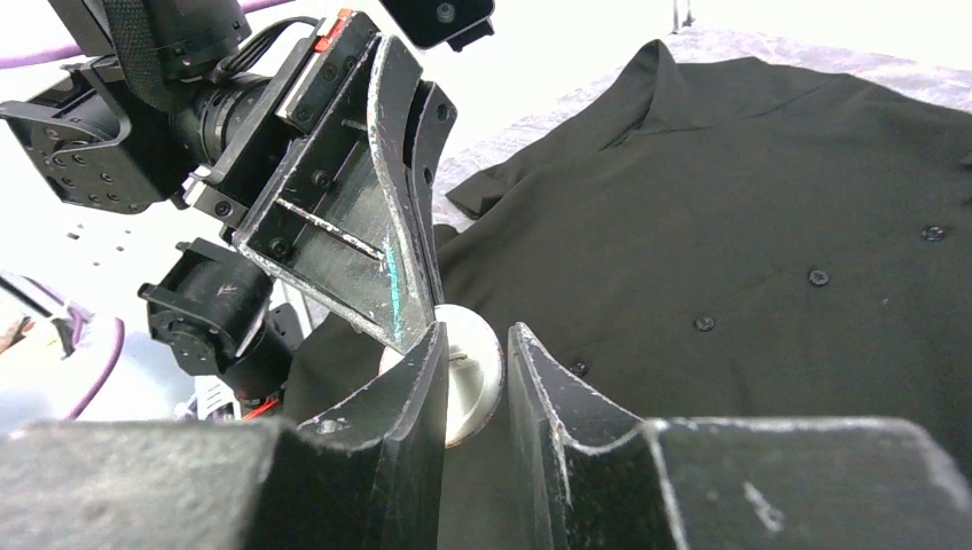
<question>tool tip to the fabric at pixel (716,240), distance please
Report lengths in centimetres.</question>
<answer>35.0</answer>
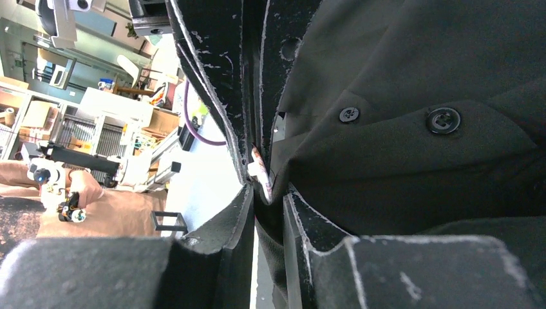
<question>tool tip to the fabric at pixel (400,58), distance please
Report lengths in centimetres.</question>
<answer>15.7</answer>
